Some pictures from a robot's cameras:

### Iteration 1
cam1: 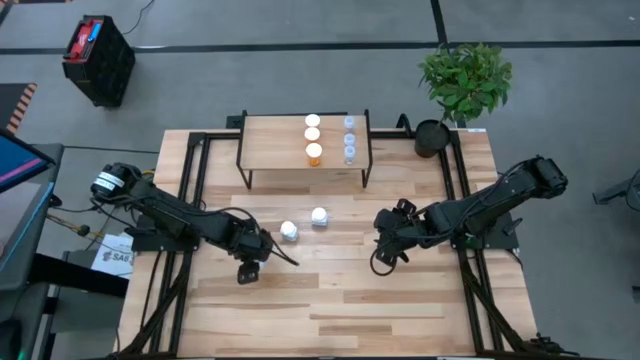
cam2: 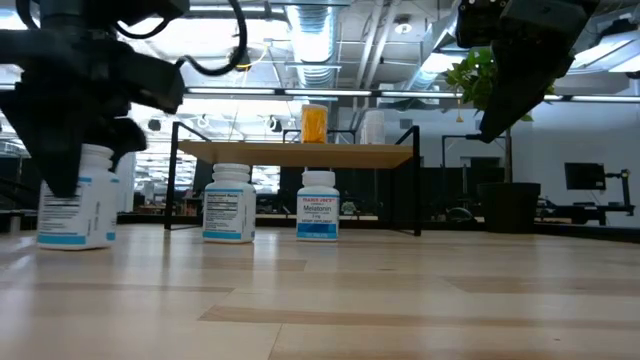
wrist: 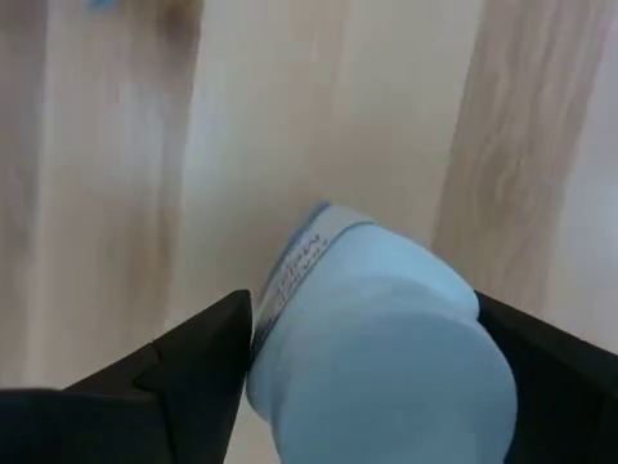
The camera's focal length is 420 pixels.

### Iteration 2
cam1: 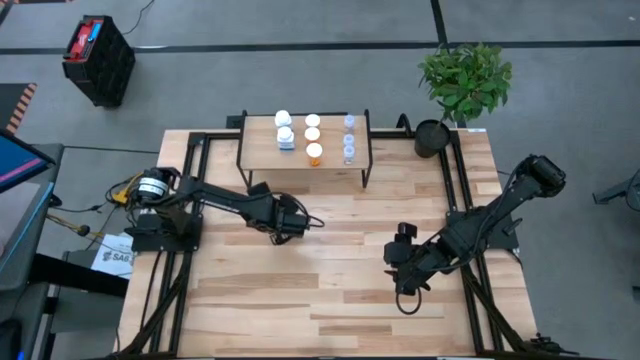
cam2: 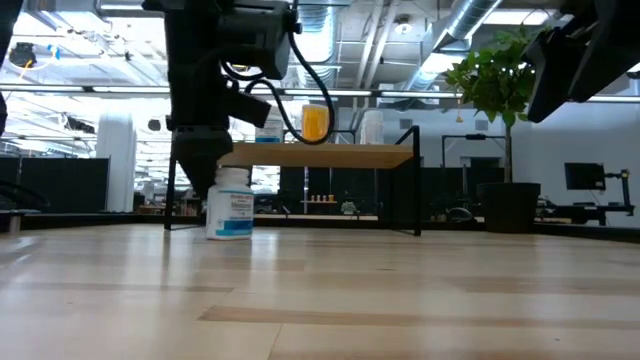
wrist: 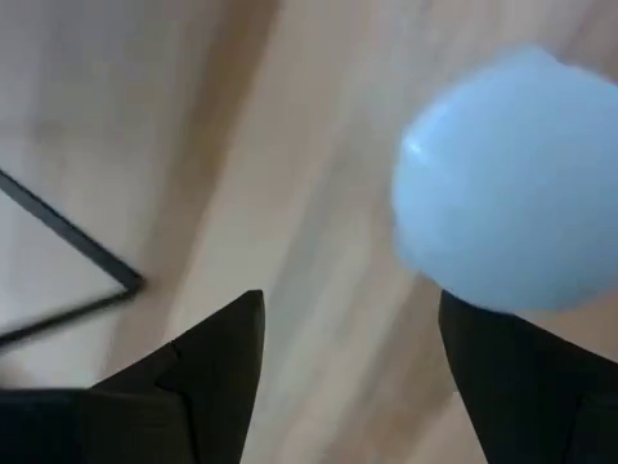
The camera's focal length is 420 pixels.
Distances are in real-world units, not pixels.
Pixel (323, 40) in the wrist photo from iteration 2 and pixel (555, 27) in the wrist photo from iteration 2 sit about eight centimetres from each other.
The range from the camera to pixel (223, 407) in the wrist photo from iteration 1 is eight centimetres.
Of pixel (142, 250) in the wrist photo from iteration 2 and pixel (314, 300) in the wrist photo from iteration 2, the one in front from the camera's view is pixel (314, 300) in the wrist photo from iteration 2.
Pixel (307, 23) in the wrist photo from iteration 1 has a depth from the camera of thirteen centimetres.
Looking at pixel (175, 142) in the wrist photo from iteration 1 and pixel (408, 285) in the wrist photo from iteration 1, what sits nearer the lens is pixel (408, 285) in the wrist photo from iteration 1.
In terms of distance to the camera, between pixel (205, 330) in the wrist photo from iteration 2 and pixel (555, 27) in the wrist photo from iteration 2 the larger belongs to pixel (555, 27) in the wrist photo from iteration 2.
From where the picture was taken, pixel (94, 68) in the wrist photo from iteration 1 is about thirteen centimetres away.
